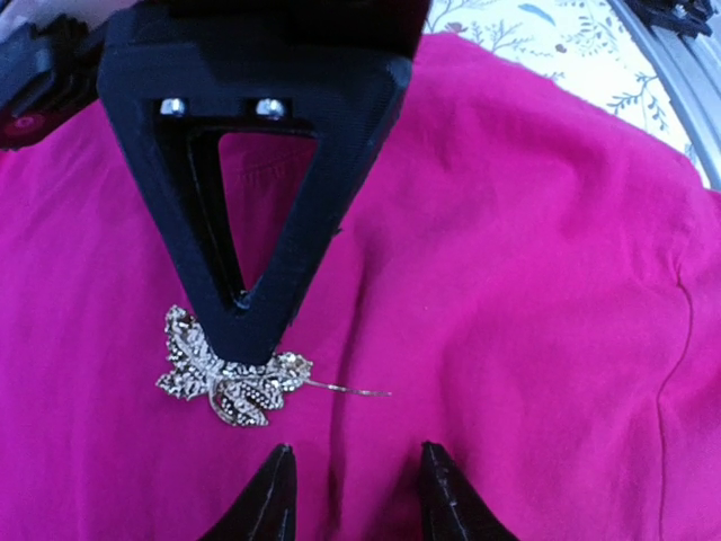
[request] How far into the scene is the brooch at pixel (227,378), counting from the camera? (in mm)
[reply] 107 millimetres
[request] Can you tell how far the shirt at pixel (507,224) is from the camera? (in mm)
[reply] 115 millimetres
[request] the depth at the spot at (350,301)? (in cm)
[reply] 11.3 centimetres
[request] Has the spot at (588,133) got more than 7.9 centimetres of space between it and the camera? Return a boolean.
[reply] true
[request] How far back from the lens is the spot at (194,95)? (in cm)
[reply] 6.2 centimetres
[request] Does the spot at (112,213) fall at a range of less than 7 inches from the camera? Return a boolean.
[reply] true
